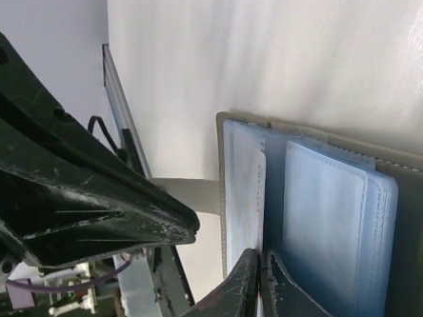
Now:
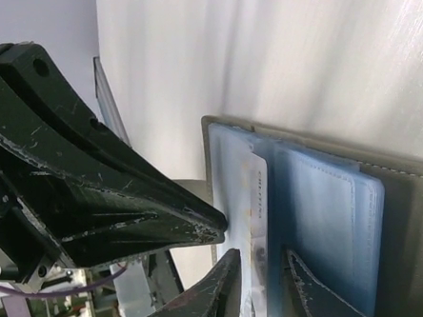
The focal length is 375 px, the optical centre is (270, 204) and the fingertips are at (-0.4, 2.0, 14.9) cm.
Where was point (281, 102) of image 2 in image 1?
[299, 96]
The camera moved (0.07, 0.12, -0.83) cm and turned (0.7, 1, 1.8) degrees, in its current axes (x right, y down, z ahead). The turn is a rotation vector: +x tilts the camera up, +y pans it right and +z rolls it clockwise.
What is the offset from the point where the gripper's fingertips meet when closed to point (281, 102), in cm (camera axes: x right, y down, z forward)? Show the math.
In image 1: (299, 96)
Lens distortion: small
Corrected for the turn = (299, 96) rotated by (-0.7, -1, -1.8) degrees = (289, 100)
Shift in x = 289 - 281 = 8 px, too small to triangulate
Depth by eye ≈ 14.9 cm
Right of the camera = (x - centre x) × depth / focal length = (281 - 270) × 14.9 / 375 = 0.4 cm
Down from the camera = (y - centre y) × depth / focal length = (102 - 204) × 14.9 / 375 = -4.1 cm
From the fingertips = (right, down, depth) - fingertips = (0.4, -4.1, 14.9) - (-0.4, 2.0, 14.9) = (0.8, -6.1, 0.0) cm
Would closing now pinch that exact spot? no
